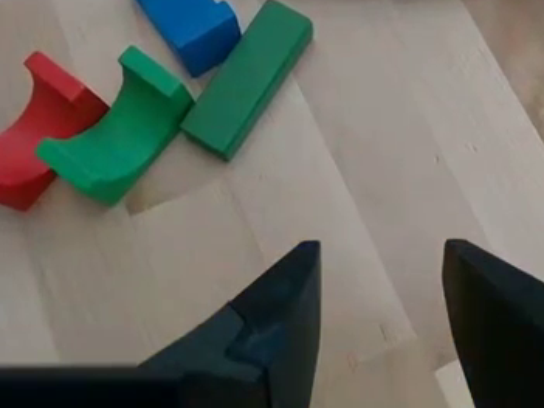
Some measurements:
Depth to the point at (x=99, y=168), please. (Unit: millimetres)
220 mm
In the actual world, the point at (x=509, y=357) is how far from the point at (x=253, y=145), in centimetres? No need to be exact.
18 cm
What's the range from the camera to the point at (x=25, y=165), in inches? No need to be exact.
9 in
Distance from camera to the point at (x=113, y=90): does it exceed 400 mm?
no
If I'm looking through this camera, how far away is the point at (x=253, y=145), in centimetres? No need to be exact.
24 cm
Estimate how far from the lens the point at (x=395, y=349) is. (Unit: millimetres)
213 mm
